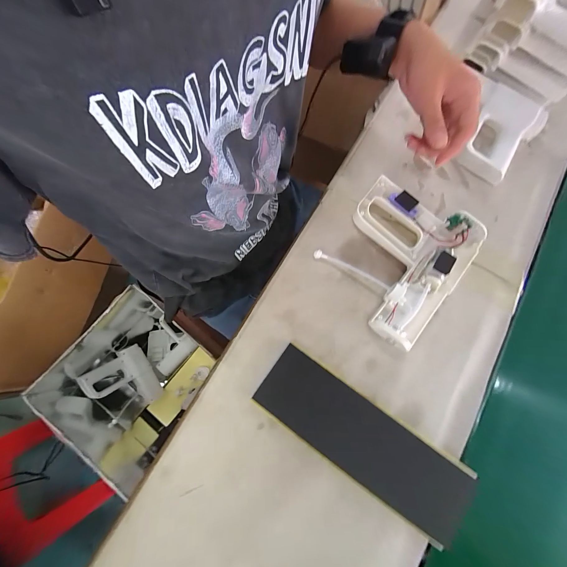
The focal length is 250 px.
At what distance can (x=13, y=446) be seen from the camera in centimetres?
59.8

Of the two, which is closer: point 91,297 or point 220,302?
point 220,302

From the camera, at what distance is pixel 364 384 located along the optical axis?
339mm

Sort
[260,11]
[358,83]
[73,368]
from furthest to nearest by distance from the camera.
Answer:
1. [73,368]
2. [358,83]
3. [260,11]

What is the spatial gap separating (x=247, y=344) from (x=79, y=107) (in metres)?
0.292

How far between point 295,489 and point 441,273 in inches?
13.62

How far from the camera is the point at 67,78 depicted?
0.128 m

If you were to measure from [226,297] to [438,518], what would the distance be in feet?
1.400

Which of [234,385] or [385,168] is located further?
[385,168]

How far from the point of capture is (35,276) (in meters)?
0.674

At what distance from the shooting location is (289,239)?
1.774 feet

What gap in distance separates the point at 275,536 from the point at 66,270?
844mm

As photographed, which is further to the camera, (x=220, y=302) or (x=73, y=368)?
(x=73, y=368)

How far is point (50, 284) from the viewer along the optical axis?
709 millimetres

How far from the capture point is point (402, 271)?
0.384m

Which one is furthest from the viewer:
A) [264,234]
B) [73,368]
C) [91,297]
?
[91,297]

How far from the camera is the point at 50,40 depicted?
0.385 feet

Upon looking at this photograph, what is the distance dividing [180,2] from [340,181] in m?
0.318

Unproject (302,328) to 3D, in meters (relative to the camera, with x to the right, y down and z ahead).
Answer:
(0.028, 0.065, 0.359)

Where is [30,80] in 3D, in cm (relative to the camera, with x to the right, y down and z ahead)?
(-12.5, -10.0, 12.3)

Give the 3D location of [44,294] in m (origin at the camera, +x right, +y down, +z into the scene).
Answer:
(-0.675, 0.030, 0.701)

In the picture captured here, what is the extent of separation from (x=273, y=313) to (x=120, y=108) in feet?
0.899

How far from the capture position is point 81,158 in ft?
0.546
